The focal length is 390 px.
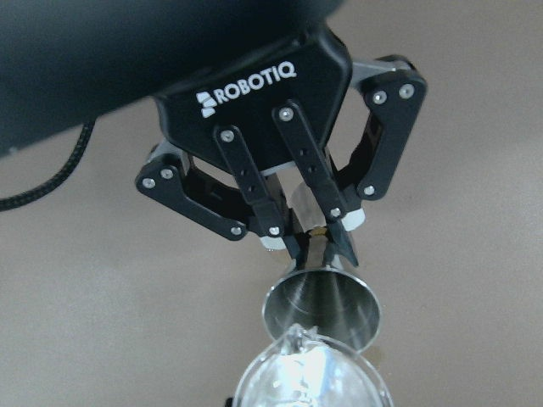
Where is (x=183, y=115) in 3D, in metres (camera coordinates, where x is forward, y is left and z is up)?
(0.150, 0.034, 0.033)

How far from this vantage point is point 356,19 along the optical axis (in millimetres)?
312

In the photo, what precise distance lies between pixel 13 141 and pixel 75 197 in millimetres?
297

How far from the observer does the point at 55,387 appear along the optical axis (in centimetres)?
39.6

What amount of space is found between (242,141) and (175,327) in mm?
272

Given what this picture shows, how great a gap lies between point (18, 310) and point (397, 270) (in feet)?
1.21

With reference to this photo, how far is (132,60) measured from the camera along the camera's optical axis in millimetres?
86

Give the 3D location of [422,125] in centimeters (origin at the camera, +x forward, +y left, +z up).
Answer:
(31.6, -12.0, 6.2)

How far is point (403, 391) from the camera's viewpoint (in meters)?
0.35

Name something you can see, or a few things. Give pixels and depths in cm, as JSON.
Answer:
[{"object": "jigger", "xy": [321, 305], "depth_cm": 17.6}]

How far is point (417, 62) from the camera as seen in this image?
1.018ft

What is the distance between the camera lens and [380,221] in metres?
0.33

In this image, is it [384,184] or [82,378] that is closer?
[384,184]

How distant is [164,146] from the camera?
0.17 metres

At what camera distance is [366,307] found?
16.5cm

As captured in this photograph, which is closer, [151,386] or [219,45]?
[219,45]

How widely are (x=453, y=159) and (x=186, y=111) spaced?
245mm

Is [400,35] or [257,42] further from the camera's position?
[400,35]
